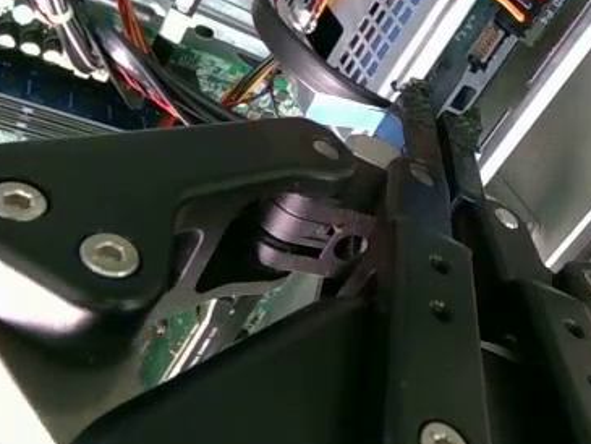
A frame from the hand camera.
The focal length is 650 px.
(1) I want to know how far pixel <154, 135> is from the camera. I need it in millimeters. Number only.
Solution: 96
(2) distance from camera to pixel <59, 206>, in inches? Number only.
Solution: 3.1
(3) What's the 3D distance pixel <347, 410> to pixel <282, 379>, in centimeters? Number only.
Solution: 0.8
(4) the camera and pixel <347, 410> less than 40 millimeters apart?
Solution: Nope
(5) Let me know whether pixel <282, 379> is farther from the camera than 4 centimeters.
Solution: Yep
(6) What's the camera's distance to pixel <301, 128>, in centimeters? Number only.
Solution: 11.2
